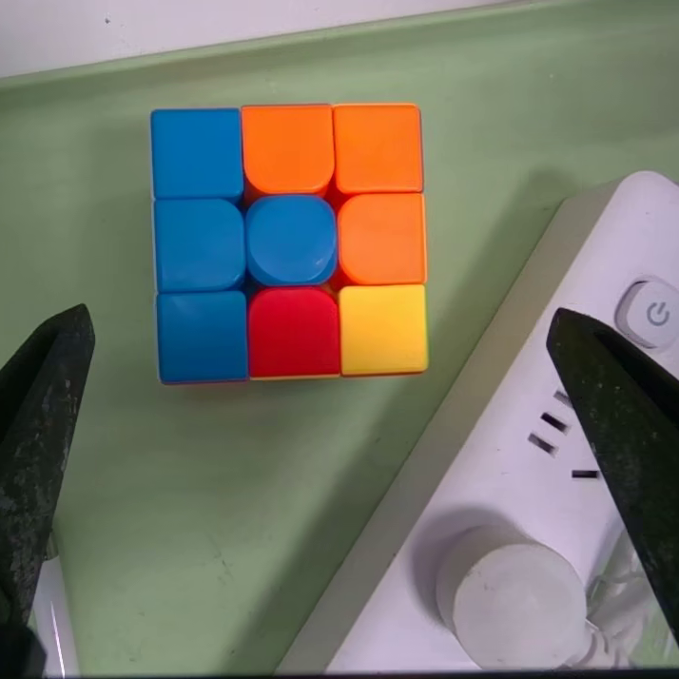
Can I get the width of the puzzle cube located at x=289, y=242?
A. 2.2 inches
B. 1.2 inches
A.
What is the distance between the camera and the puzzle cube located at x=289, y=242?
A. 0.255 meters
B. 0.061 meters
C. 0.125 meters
C.
